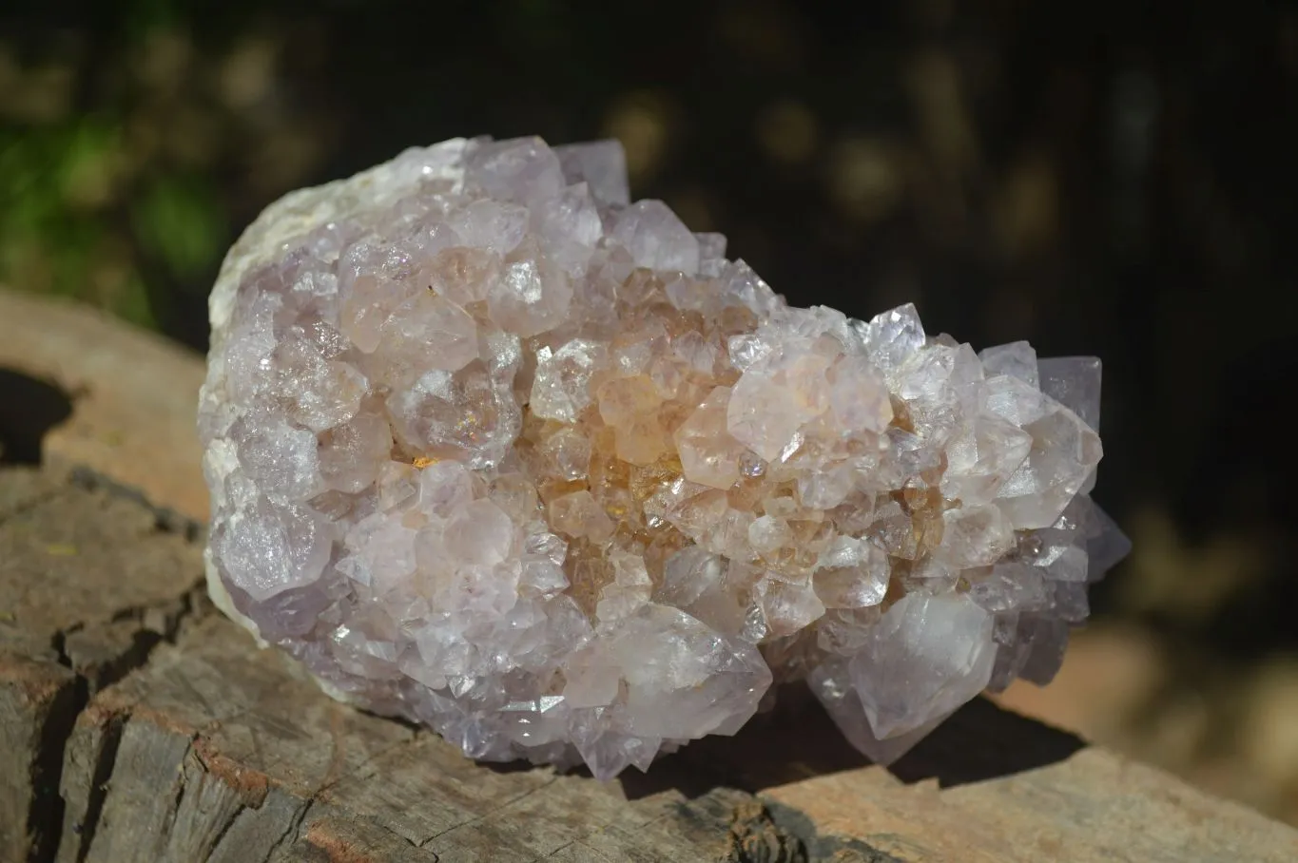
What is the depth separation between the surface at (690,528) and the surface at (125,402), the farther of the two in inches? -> Measured from the camera, the surface at (125,402) sits behind the surface at (690,528) by 3.7 inches.
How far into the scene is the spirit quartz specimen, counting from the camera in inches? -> The spirit quartz specimen has a depth from the camera of 9.9 inches.
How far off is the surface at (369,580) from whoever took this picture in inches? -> The camera sees the surface at (369,580) at a depth of 9.7 inches.
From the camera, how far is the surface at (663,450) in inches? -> The distance from the camera to the surface at (663,450) is 9.8 inches.
